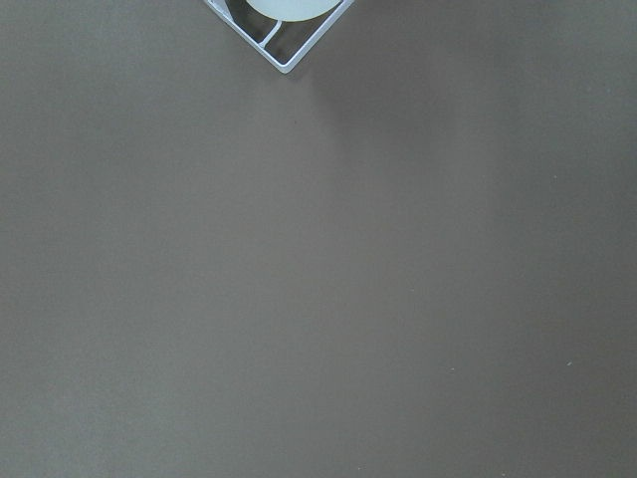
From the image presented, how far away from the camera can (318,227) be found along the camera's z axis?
1.212 feet

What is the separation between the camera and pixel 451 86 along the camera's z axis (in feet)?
1.206

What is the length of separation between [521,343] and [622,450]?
116 millimetres

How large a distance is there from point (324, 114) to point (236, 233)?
11.9 cm

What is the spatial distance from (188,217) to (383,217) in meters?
0.156

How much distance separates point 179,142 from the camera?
1.225 ft

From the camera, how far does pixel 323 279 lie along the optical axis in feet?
1.210

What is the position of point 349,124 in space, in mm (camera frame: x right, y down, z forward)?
(25, -93, 369)

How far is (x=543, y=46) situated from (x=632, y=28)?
7.2 centimetres

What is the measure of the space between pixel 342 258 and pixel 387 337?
7.2cm

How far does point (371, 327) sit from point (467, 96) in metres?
0.198

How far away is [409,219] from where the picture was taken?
0.367 metres

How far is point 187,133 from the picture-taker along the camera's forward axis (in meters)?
0.373

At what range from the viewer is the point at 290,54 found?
1.213ft

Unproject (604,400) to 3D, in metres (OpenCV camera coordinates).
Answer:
(0.224, 0.125, 0.361)

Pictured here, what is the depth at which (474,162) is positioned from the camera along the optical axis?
0.366 m

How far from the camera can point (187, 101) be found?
0.374m

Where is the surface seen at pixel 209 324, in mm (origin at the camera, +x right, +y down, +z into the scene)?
(-88, 66, 371)
